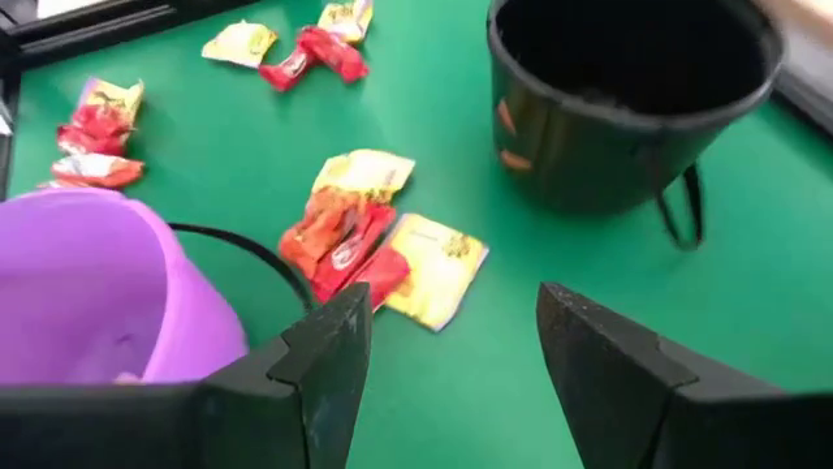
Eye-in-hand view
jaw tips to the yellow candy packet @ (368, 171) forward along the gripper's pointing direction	0.27 m
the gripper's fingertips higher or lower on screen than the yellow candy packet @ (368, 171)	Lower
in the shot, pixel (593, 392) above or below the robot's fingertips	Below
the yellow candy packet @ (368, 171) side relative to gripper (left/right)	Left
